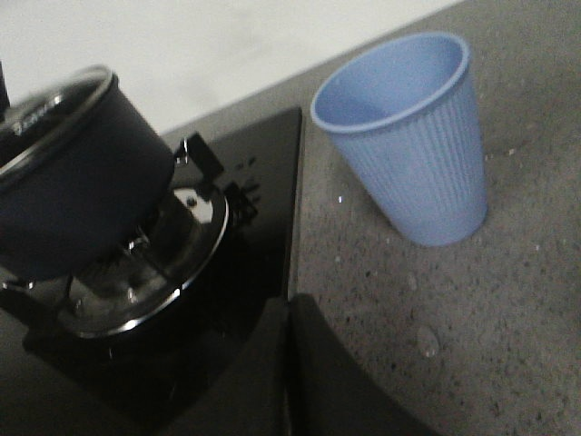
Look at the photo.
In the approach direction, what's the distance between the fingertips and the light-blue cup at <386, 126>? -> 9.9 centimeters.
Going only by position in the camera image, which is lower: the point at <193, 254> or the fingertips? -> The fingertips.
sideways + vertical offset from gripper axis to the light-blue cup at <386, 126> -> 4.0 centimeters right, 3.5 centimeters up.
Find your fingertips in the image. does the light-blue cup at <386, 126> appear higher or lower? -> Higher.
